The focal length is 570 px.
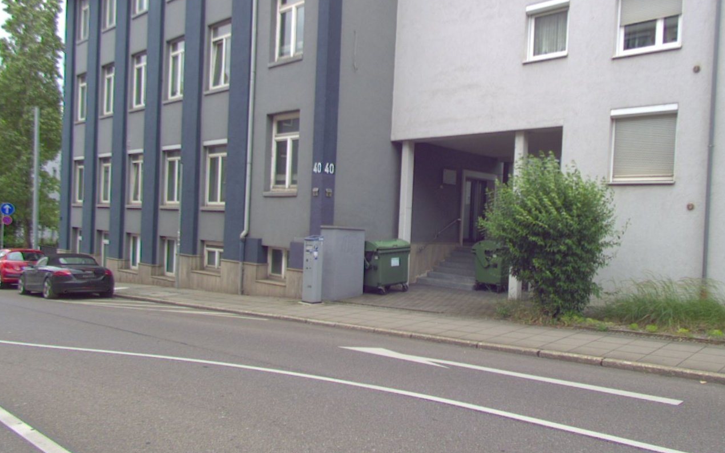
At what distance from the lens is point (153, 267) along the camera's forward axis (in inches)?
869

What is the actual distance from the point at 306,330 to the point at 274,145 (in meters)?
7.68

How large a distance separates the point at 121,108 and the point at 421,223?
14.0 meters

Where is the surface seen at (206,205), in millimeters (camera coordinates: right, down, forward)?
(-5263, -705, 19852)

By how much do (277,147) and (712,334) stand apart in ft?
41.4

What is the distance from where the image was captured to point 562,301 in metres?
10.4

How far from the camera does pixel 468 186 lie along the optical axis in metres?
20.9

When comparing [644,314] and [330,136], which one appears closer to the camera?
[644,314]

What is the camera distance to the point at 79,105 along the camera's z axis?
93.1 feet

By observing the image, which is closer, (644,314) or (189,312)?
(644,314)

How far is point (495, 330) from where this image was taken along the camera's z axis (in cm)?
1016

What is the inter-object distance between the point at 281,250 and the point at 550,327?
8.99 m

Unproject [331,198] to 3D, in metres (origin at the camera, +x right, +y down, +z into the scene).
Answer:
(-0.82, -0.74, 15.33)

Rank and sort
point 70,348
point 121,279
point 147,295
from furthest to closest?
point 121,279 > point 147,295 > point 70,348

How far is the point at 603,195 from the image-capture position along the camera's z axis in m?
10.9

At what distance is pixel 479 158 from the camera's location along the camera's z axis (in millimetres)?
20436

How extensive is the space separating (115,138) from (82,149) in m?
3.84

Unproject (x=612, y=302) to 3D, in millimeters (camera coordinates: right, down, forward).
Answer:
(5491, 1626, 12123)

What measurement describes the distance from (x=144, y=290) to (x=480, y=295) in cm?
1201

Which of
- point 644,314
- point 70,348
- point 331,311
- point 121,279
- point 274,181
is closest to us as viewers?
point 70,348

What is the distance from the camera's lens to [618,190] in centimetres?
1206

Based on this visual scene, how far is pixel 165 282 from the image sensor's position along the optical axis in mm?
21012
